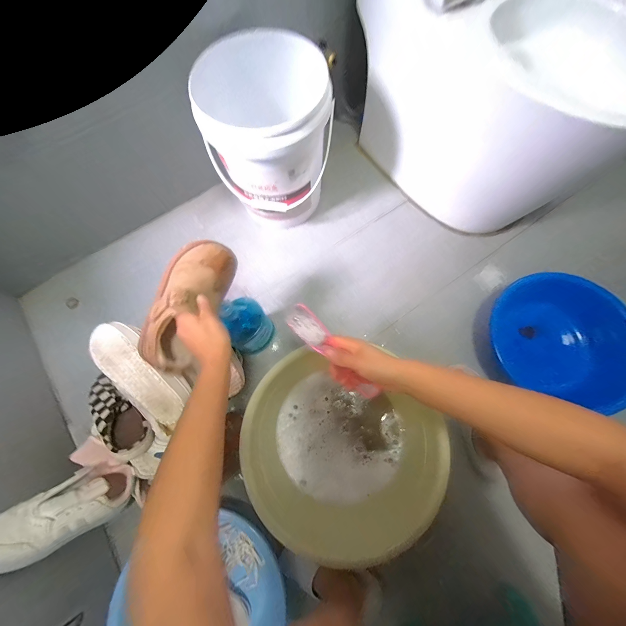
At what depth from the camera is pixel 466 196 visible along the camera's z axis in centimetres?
76.2

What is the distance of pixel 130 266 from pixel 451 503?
43.25 inches

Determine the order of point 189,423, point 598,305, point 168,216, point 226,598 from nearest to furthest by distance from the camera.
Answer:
1. point 226,598
2. point 189,423
3. point 598,305
4. point 168,216

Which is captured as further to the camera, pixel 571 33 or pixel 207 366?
pixel 571 33

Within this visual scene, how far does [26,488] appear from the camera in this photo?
0.541m

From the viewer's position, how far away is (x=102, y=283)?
31.59 inches

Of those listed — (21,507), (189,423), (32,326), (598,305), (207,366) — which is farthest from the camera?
(32,326)

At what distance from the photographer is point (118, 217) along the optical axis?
2.717ft

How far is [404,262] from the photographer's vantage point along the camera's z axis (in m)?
0.780

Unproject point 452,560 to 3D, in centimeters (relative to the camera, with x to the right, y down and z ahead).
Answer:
(31.2, 55.5, 58.9)

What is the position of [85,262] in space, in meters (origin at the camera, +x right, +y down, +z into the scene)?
(-0.695, -0.156, 0.805)

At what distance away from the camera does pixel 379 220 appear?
82.8 centimetres

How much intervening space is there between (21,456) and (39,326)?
0.334m

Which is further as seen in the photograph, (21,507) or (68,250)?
(68,250)

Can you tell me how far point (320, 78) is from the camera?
59.0cm

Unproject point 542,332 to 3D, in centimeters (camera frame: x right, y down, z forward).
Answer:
(61.4, 5.2, 70.5)

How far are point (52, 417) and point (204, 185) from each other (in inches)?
31.00

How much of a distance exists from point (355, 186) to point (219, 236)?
47.5 centimetres

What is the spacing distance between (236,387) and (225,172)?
0.550 metres

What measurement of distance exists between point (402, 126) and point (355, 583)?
111.3 cm

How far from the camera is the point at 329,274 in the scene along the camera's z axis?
78.9 centimetres

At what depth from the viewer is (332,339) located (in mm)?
415
